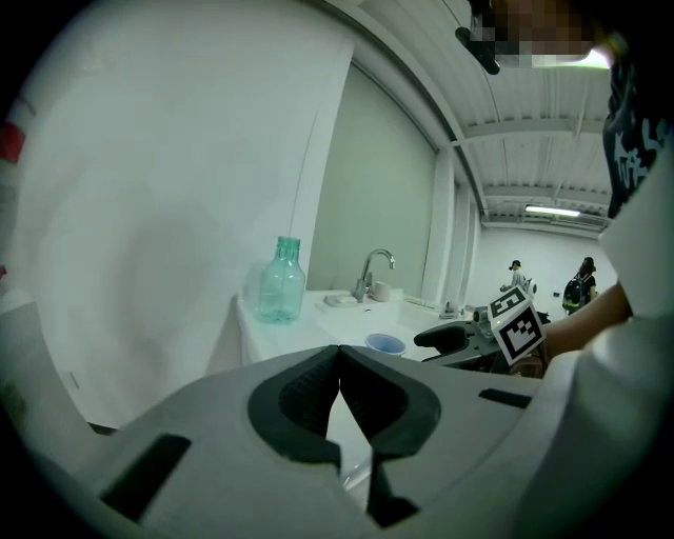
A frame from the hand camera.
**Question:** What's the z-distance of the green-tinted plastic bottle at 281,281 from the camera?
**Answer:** 415 millimetres

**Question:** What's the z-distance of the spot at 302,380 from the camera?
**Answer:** 64 millimetres

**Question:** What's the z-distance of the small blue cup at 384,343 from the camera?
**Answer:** 271 millimetres

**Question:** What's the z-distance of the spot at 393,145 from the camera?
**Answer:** 1085 millimetres

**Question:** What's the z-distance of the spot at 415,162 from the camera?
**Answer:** 1332 millimetres

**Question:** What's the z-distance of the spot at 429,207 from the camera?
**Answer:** 1635 millimetres

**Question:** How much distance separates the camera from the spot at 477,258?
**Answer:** 3028 millimetres

